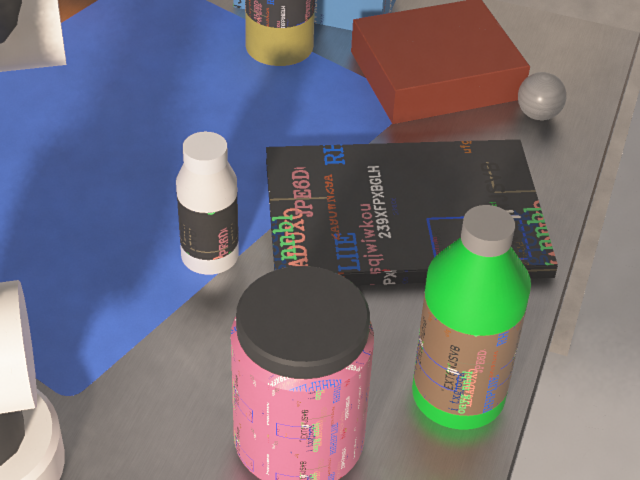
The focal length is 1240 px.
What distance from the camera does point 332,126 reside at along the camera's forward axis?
101.9cm

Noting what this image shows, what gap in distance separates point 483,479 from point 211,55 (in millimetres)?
478

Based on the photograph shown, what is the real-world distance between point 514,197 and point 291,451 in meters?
0.312

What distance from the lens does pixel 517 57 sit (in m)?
1.034

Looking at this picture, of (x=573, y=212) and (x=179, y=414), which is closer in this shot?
(x=179, y=414)

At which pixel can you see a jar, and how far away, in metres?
[301, 374], 0.689 metres

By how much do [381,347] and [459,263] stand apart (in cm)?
14.5

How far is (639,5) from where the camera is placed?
1.358 m

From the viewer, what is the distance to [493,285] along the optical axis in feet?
2.377

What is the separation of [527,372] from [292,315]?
213 millimetres

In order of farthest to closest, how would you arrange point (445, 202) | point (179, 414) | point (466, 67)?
point (466, 67) > point (445, 202) > point (179, 414)

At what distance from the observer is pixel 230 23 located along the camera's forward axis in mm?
1117

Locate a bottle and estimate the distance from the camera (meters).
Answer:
(207,205), 0.848 meters

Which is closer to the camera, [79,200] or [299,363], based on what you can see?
[299,363]

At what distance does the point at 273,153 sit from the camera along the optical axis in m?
0.973

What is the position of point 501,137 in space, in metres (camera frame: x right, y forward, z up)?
(0.149, 1.016, 0.084)

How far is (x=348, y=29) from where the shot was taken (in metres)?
1.114

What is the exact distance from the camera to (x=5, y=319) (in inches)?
26.36

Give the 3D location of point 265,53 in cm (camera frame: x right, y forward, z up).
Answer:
(-4.7, 106.8, 16.1)
